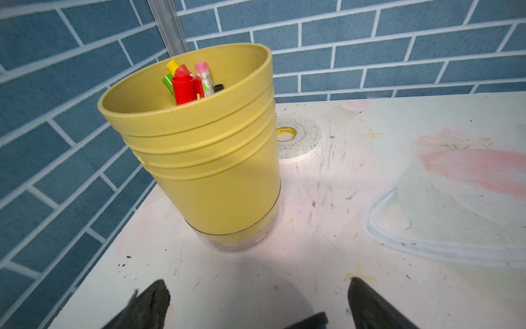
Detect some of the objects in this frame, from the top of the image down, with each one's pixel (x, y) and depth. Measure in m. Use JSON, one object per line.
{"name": "white tape roll", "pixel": [306, 140], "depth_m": 0.293}
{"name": "yellow bucket", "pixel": [214, 156], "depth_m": 0.105}

